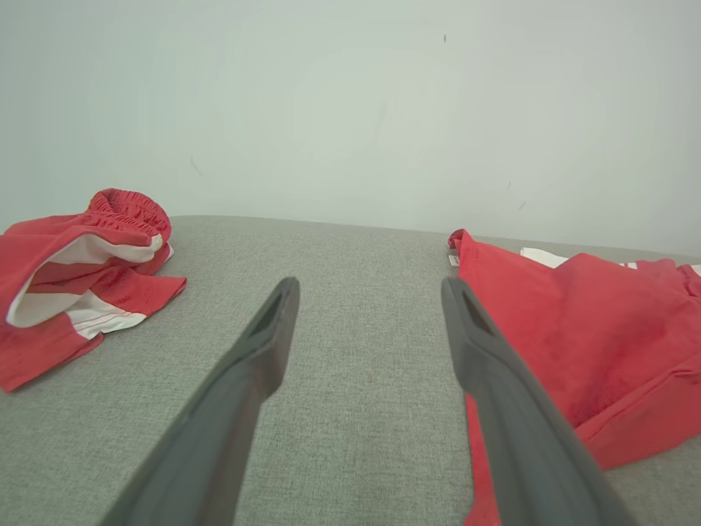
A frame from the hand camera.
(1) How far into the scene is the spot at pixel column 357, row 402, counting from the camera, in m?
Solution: 0.217 m from the camera.
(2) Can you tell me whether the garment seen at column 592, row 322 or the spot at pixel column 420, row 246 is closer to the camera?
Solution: The garment seen at column 592, row 322 is nearer.
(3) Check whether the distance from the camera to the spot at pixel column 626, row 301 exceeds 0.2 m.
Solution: yep
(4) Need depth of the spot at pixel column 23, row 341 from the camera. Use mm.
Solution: Roughly 224 mm.
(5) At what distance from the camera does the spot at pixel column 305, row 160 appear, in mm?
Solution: The camera is 601 mm from the spot at pixel column 305, row 160.
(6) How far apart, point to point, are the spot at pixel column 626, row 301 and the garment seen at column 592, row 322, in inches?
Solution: Around 1.6 in.
